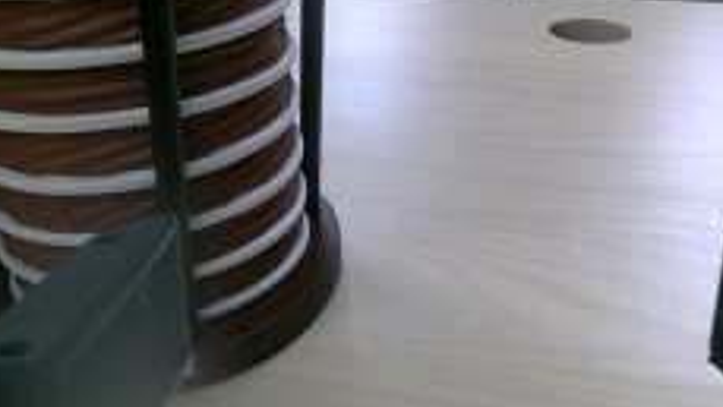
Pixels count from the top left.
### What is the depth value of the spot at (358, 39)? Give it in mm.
421 mm.

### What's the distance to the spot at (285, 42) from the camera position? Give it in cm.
Its depth is about 17.9 cm.

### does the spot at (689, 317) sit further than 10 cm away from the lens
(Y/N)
Y

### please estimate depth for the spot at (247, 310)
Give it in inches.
7.4 in or so.

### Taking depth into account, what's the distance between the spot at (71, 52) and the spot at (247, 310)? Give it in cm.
Roughly 8.1 cm.

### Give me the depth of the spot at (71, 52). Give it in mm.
Its depth is about 141 mm.

